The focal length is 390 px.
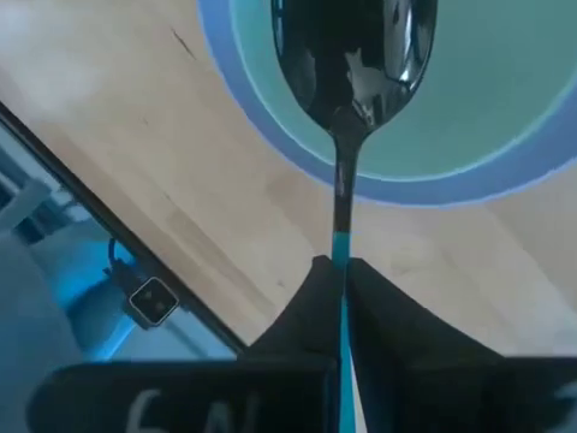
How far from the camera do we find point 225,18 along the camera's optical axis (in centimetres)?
26.3

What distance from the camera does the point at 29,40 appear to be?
1.175 ft

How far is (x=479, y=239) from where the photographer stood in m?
0.284

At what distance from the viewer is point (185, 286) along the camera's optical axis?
1.482 ft

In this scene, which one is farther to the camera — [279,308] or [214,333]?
[214,333]

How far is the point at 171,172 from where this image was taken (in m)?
0.370

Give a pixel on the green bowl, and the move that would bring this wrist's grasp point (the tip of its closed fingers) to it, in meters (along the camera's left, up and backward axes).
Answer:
(521, 84), offset (-0.118, 0.094, -0.108)

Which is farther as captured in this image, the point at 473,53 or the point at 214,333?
the point at 214,333

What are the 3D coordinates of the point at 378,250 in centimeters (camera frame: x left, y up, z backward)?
(-7.4, -2.8, -32.4)

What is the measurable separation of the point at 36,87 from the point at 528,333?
1.623ft

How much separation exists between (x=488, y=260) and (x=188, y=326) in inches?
13.03

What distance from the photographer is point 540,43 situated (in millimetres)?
205

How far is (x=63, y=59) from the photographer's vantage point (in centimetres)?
35.3

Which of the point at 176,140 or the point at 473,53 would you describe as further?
the point at 176,140

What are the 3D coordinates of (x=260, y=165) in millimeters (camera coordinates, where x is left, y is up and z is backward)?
(23, 42, -325)

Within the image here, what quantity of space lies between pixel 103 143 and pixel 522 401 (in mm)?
415

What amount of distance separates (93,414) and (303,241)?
1.032ft

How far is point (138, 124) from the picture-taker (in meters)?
0.357
